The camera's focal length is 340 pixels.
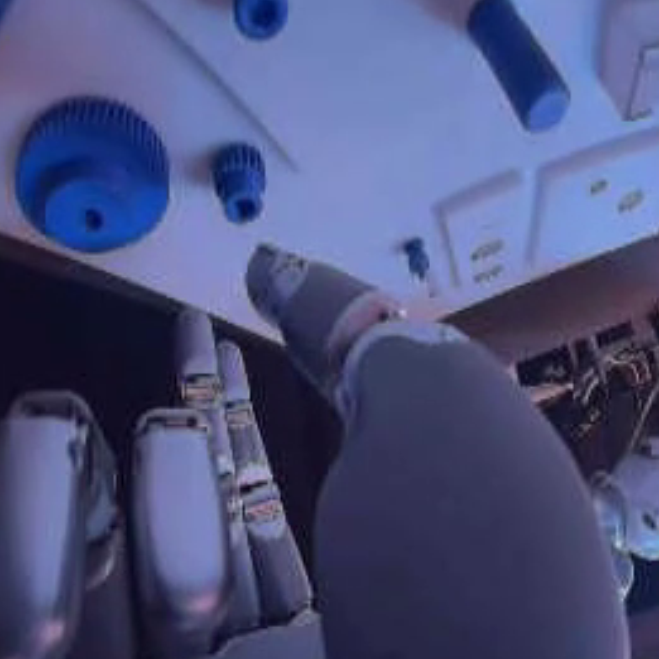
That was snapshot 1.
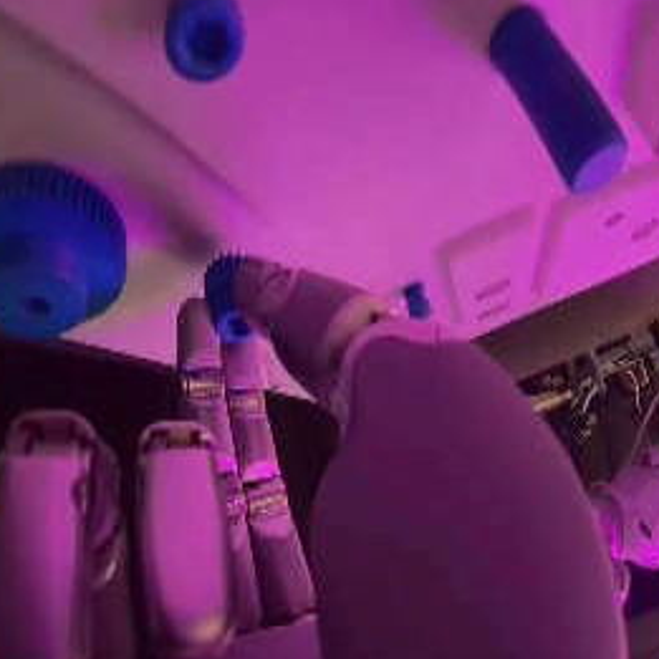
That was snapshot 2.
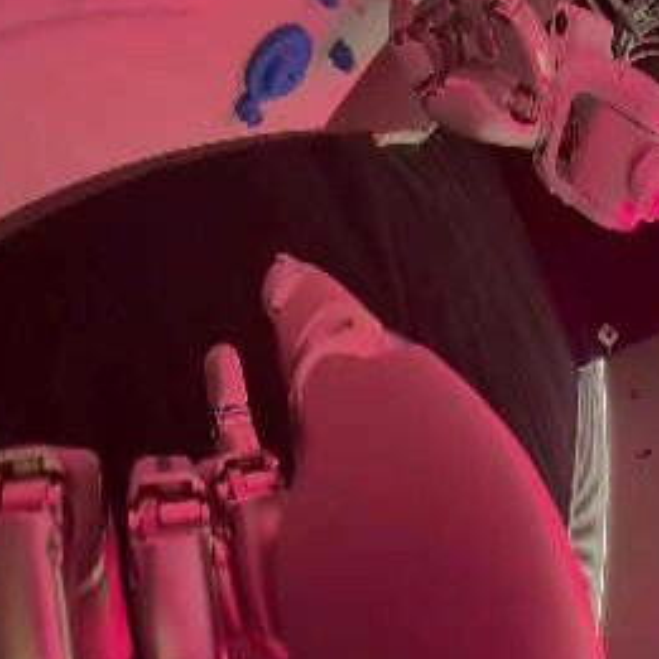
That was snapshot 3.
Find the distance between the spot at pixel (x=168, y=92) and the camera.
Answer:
About 208 mm.
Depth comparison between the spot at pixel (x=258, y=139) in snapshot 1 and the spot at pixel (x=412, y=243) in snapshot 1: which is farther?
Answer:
The spot at pixel (x=412, y=243) in snapshot 1, I'd say.
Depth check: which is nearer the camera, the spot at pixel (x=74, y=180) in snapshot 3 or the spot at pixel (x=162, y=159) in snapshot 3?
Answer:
That's the spot at pixel (x=74, y=180) in snapshot 3.
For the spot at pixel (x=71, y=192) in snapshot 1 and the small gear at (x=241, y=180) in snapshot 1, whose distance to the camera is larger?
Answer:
The small gear at (x=241, y=180) in snapshot 1.
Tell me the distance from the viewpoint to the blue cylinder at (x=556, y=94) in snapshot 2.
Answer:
It's roughly 58 mm from the lens.
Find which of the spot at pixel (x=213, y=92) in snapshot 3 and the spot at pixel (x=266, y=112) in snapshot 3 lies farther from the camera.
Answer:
Farther: the spot at pixel (x=266, y=112) in snapshot 3
